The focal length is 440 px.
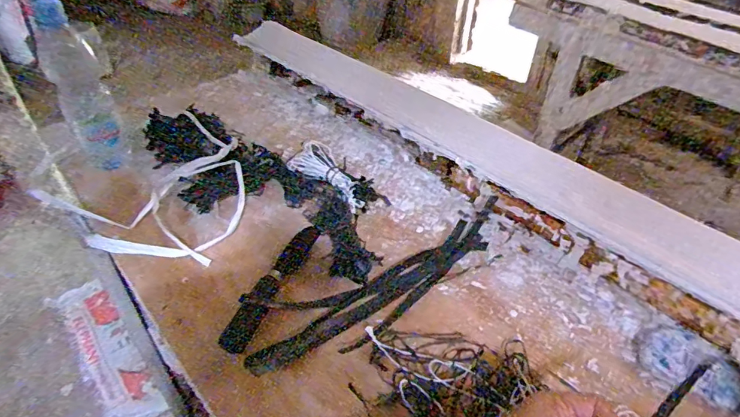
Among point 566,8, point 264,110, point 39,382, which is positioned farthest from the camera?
point 566,8

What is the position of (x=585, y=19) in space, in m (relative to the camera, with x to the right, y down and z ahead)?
(0.634, -0.556, 1.304)

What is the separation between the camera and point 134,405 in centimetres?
117.3

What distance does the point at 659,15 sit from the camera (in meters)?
1.195

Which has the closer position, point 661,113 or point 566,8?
point 566,8

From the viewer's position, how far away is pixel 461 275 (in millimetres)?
563

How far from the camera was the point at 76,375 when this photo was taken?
1.197m

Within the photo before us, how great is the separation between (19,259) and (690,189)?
2694mm

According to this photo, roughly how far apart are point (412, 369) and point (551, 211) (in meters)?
0.290

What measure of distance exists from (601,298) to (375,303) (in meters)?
0.276

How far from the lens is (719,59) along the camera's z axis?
3.817ft

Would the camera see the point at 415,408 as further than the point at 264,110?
No

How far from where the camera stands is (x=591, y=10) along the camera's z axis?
4.216 ft

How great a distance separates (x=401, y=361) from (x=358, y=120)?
48.5cm

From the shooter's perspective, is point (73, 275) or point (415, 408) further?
point (73, 275)

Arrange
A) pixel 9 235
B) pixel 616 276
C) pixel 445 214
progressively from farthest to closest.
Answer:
pixel 9 235
pixel 445 214
pixel 616 276

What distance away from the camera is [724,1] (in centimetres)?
176.7

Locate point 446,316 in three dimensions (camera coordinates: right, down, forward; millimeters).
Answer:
(90, 126, 517)

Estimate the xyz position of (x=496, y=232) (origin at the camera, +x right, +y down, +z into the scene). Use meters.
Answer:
(0.177, 0.034, 0.620)

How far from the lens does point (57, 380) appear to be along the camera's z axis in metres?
1.189

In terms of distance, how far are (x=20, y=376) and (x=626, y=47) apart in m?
1.914

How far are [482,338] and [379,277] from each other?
0.457 ft

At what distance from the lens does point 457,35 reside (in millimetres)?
2657
